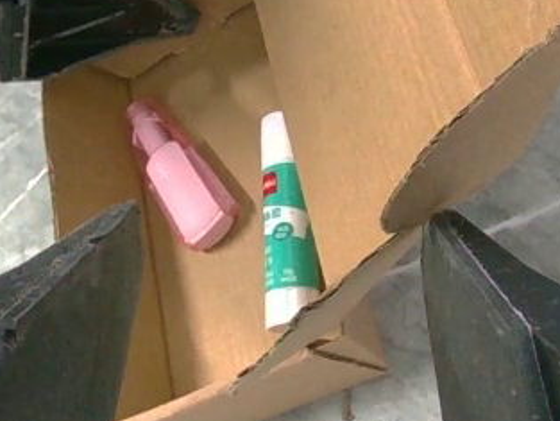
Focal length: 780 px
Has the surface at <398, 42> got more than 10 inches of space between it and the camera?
No.
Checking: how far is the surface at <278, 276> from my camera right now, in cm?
Approximately 27.8 centimeters.
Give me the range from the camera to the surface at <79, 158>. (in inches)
13.0 inches from the camera.
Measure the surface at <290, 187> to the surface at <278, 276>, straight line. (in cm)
That's roughly 3.3 centimeters.
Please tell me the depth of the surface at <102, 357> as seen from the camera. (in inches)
Around 4.9 inches.
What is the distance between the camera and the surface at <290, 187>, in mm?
It's 287 millimeters away.
